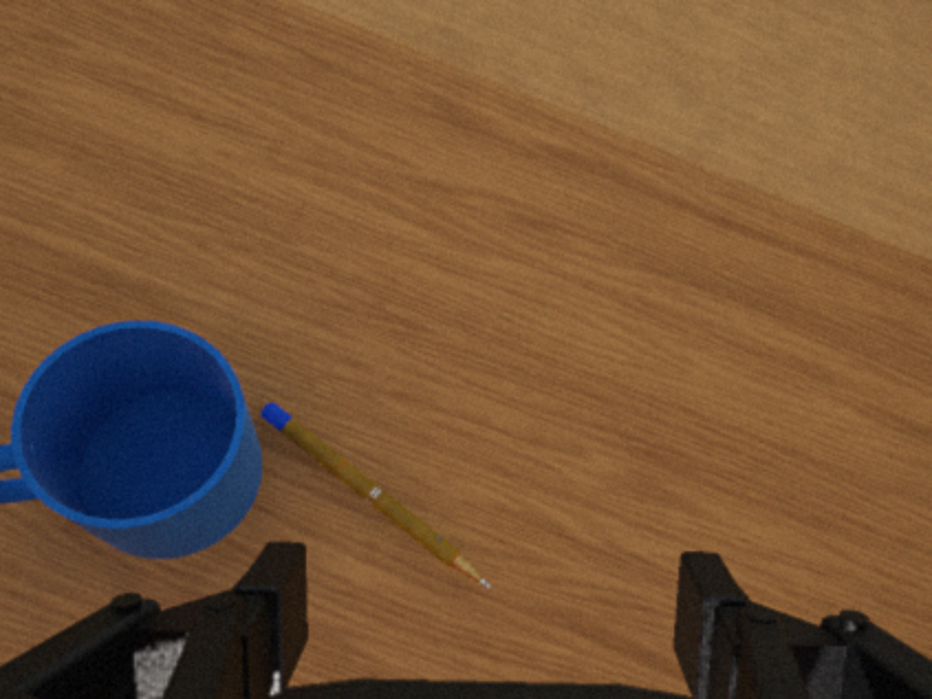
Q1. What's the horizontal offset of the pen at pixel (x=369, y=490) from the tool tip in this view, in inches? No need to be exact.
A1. 2 in left, approximately.

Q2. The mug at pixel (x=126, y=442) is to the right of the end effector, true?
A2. Nope.

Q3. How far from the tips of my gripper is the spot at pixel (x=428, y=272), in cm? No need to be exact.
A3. 29 cm away.

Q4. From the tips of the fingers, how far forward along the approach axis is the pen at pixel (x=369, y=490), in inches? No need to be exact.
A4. Approx. 8 in.

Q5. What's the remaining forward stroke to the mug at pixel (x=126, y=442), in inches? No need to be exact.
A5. The mug at pixel (x=126, y=442) is 8 in ahead.

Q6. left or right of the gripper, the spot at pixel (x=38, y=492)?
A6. The spot at pixel (x=38, y=492)? left.

